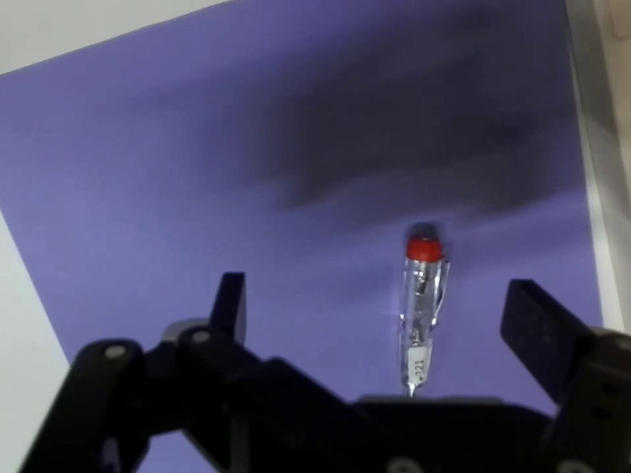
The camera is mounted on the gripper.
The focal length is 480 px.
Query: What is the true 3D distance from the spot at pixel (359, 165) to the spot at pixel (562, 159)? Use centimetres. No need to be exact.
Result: 9 cm
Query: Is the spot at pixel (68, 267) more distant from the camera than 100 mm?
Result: Yes
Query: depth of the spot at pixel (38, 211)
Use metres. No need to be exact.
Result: 0.22 m
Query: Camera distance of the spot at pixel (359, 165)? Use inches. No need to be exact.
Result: 9 in
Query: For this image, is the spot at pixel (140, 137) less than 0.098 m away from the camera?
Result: No
